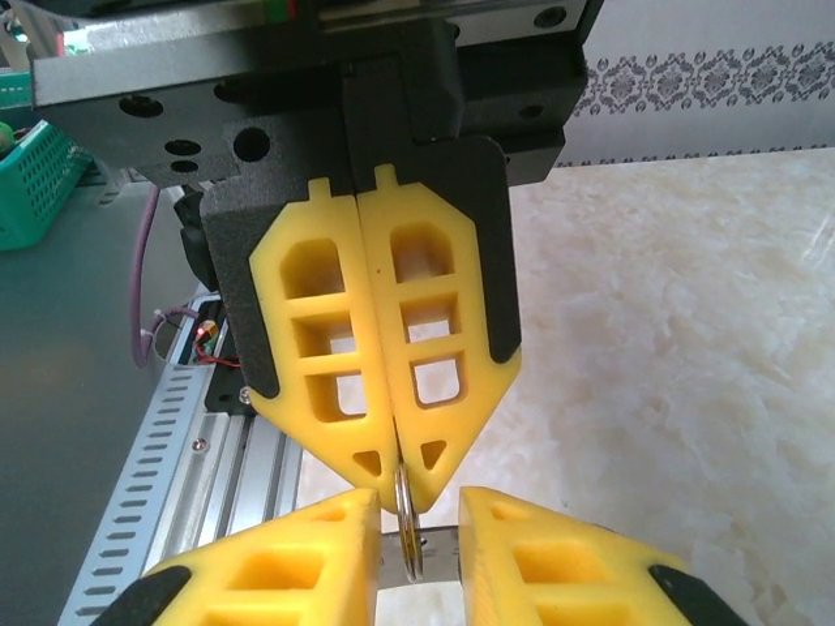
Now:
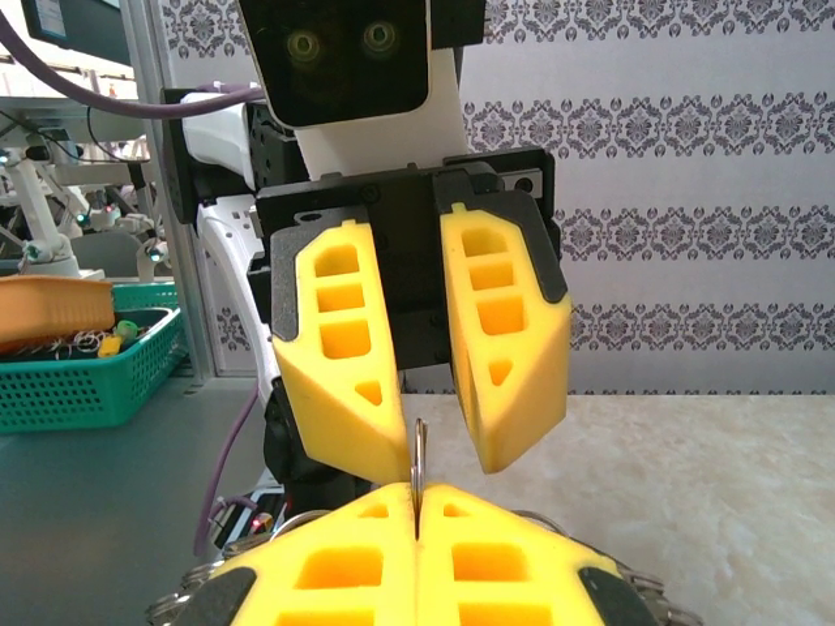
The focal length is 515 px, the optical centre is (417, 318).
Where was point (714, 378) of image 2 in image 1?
[674, 142]
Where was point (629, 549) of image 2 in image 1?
[576, 321]
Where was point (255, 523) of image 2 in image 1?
[199, 332]
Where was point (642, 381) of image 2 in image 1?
[599, 150]
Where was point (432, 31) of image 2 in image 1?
moved
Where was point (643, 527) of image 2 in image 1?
[591, 299]
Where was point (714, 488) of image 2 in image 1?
[662, 255]
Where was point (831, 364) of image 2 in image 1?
[796, 117]
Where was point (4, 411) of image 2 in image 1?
out of view
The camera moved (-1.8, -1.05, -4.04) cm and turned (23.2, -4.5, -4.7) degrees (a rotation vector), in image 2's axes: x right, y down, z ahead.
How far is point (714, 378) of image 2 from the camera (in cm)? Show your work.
Same point in image 1: (674, 142)
Lens distortion: small
With the camera's turn undone = (674, 142) rotated by (-23.2, 4.5, 4.7) degrees = (719, 377)
Parallax in x = 719 - 714 = 5 px, too small to triangulate
Depth ≈ 74.2 cm
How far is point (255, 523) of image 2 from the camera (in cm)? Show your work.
Same point in image 1: (199, 332)
Lens distortion: small
With the camera's turn undone = (199, 332) rotated by (-23.2, 4.5, 4.7) degrees = (219, 533)
Parallax in x = 219 - 255 = -36 px
Pixels from centre = 219 - 417 = -198 px
Depth = (focal length × move right - pixels from centre × move ahead) / parallax = (515 × (-1.8) - (-198) × (-4.04)) / (-36) = (-927 - 799.92) / (-36) = -1726.92 / (-36) = 48.0 cm
